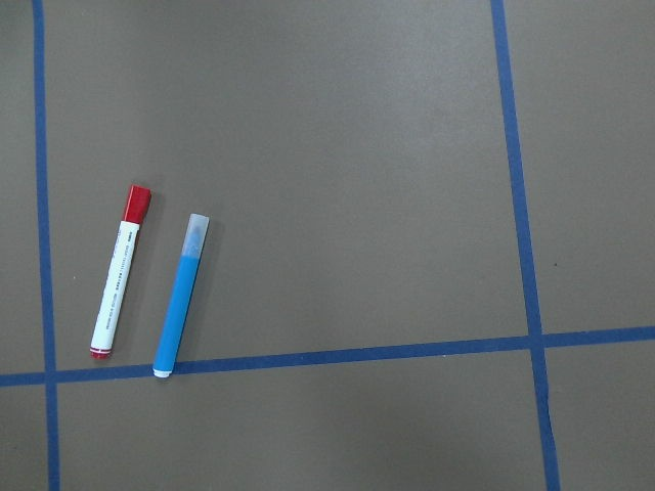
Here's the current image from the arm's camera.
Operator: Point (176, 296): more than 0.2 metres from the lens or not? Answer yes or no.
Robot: Yes.
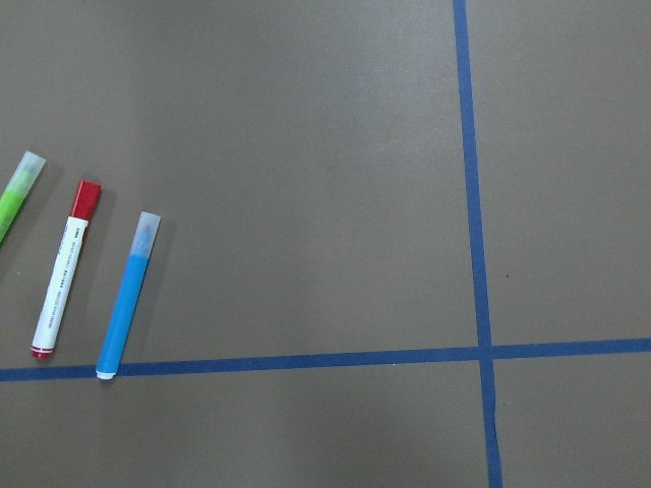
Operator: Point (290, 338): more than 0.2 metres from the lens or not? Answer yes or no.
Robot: Yes.
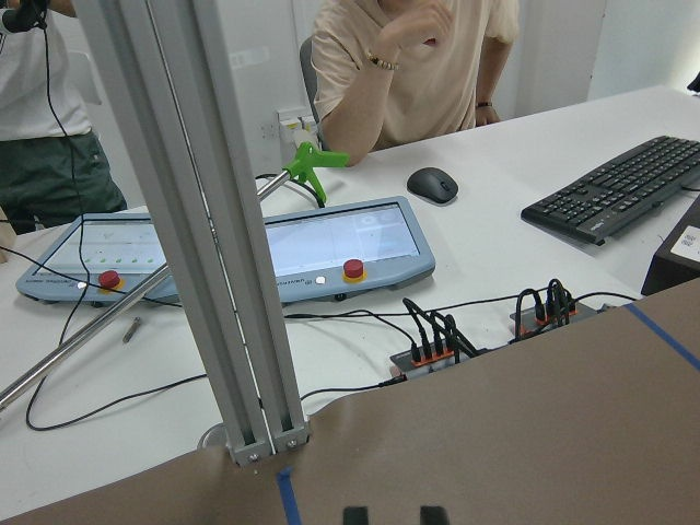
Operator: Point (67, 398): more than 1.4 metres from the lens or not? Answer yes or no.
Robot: No.
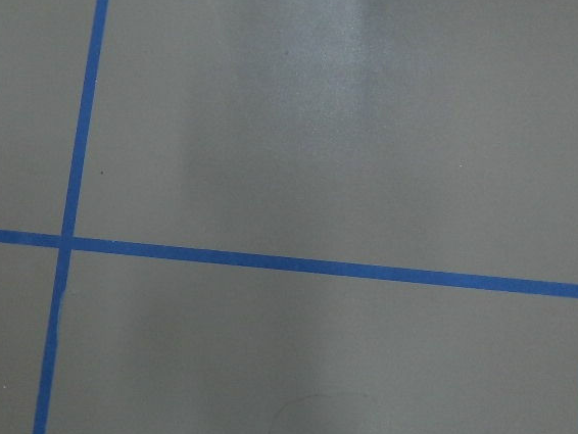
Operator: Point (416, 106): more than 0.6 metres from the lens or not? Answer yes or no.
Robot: No.
